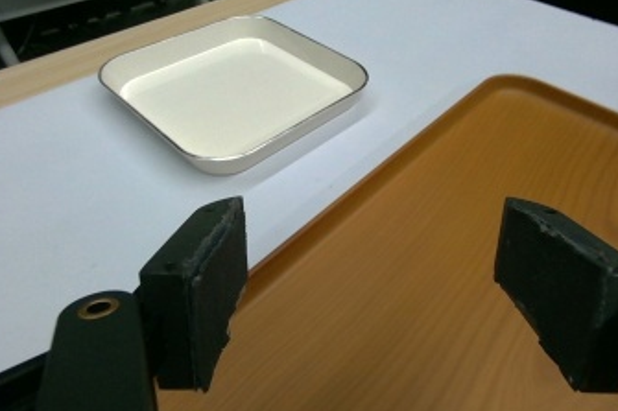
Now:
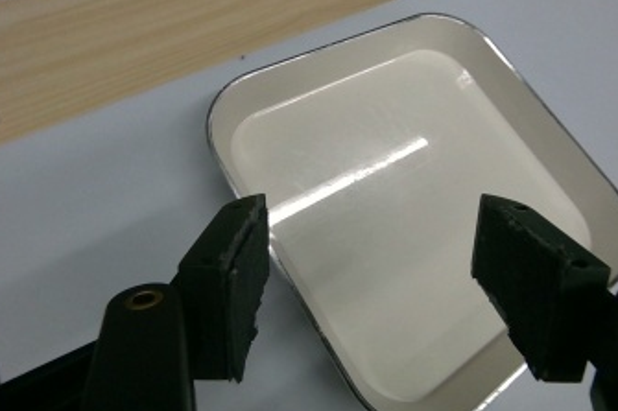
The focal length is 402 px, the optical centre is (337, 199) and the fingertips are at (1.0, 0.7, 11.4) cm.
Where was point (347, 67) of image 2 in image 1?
[192, 50]
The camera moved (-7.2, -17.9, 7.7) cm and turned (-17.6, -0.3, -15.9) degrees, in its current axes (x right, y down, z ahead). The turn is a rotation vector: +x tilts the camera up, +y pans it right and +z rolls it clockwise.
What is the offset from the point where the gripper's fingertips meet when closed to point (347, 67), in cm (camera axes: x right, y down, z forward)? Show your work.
Same point in image 1: (192, 50)
Lens distortion: small
With the camera's turn undone = (192, 50) rotated by (17.6, 0.3, 15.9) degrees = (240, -157)
Disparity in y = -157 - 67 = -224 px
Pixels from centre = -157 - 199 = -356 px
Depth = (focal length · move down - pixels from centre · move ahead) / disparity = (402 · (-17.9) - (-356) · 7.7) / (-224) = (-7195.8 - (-2741.2)) / (-224) = -4454.6 / (-224) = 19.9 cm
Right of the camera = (x - centre x) · depth / focal length = (347 - 337) · 19.9 / 402 = 0.5 cm
Down from the camera = (y - centre y) · depth / focal length = (67 - 199) · 19.9 / 402 = -6.5 cm
Offset = (right, down, depth) - fingertips = (0.5, -6.5, 19.9) - (1.0, 0.7, 11.4) = (-0.5, -7.2, 8.5) cm
Between the fingers? no
